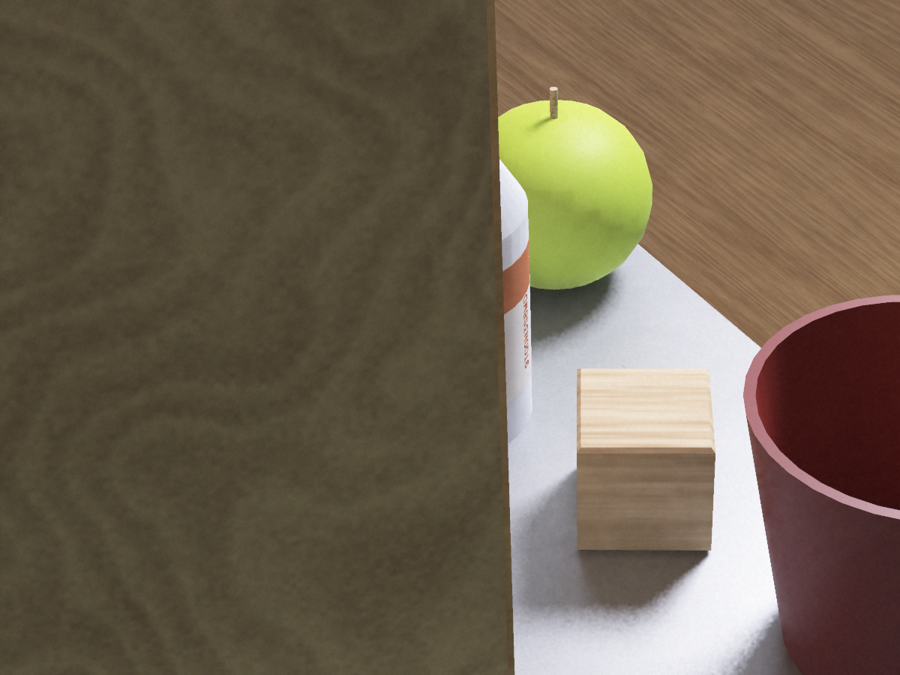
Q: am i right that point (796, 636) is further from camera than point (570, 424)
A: No
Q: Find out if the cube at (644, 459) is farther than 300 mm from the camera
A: Yes
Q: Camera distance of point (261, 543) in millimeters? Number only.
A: 426
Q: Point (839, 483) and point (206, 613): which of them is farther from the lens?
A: point (839, 483)
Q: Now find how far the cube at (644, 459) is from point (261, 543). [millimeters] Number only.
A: 165
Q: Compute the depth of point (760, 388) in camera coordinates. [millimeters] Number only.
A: 523
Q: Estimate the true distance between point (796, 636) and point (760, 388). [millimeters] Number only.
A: 65
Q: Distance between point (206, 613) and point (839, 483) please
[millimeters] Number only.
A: 202
